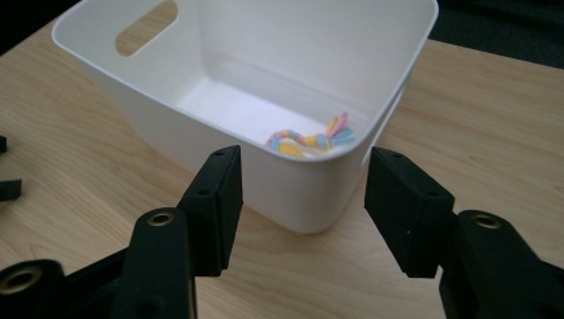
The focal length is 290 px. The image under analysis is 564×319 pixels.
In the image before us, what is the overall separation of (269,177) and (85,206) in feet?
0.809

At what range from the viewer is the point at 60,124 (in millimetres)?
375

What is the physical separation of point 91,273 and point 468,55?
452mm

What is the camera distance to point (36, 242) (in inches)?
11.44

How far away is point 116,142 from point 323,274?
28.4cm

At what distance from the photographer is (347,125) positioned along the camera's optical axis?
1.055 ft

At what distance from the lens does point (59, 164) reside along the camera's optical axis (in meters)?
0.341

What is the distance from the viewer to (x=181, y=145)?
232 mm

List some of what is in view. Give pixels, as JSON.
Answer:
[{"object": "pastel rope", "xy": [309, 138]}]

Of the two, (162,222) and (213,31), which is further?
(213,31)

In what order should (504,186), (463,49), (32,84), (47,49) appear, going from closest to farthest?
1. (504,186)
2. (463,49)
3. (32,84)
4. (47,49)

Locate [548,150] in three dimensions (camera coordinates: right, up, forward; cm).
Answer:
(27.4, 0.9, 29.5)

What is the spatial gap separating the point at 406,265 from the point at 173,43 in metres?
0.334

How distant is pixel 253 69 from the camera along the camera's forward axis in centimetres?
37.4

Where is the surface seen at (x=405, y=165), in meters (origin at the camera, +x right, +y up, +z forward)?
(0.038, -0.002, 0.088)

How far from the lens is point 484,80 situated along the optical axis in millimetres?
350

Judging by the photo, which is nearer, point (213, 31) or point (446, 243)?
point (446, 243)

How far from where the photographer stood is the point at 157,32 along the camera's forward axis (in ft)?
1.511
